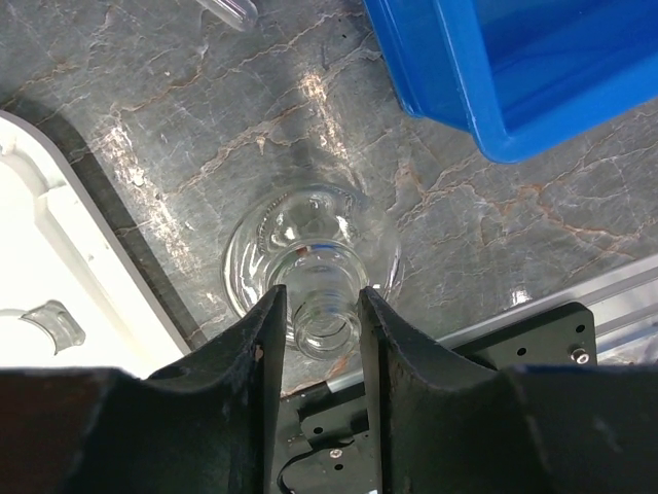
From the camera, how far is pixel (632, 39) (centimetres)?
13.2 centimetres.

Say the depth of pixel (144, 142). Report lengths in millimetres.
184 millimetres.

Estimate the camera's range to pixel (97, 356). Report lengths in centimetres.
22.3 centimetres.

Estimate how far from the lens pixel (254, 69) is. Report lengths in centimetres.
17.8 centimetres.

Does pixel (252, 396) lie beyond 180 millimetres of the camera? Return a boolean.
False

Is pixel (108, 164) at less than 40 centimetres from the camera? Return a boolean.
True

